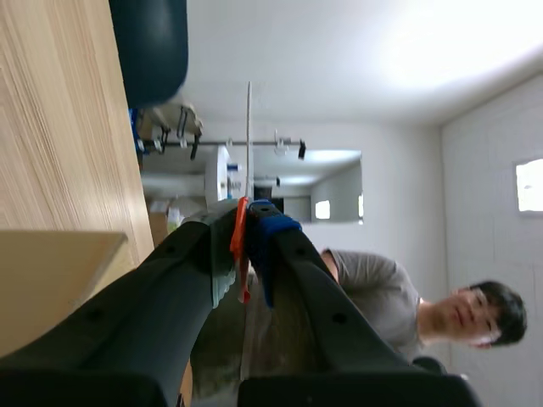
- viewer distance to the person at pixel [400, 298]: 0.93 m
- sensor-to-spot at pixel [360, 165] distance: 2.54 m
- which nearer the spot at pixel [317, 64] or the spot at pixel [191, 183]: the spot at pixel [317, 64]
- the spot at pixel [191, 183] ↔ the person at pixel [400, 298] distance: 1.66 m
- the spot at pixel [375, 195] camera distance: 2.52 m
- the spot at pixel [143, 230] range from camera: 0.53 m
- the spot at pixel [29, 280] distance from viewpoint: 0.14 m
